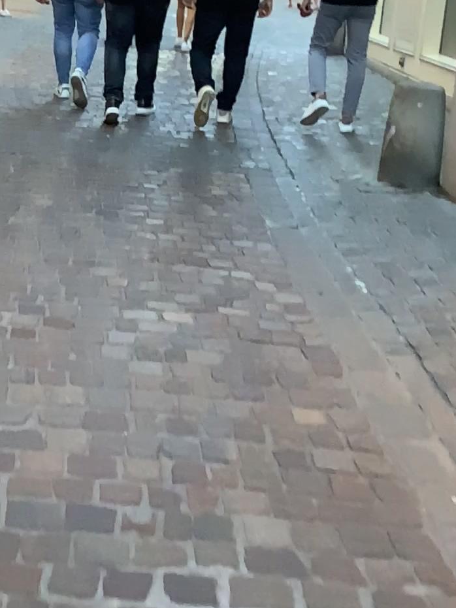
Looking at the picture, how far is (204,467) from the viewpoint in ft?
8.50

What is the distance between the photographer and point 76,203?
4.68 meters

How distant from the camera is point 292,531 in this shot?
93.3 inches

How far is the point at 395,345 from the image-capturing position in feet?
11.7

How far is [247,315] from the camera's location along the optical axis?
3.69 metres

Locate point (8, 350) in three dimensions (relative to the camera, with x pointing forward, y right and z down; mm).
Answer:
(3116, -656, 140)

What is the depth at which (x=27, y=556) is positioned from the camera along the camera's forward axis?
2.15 meters

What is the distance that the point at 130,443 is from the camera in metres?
2.66

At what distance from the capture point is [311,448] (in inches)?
109

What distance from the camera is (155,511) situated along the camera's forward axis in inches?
93.5
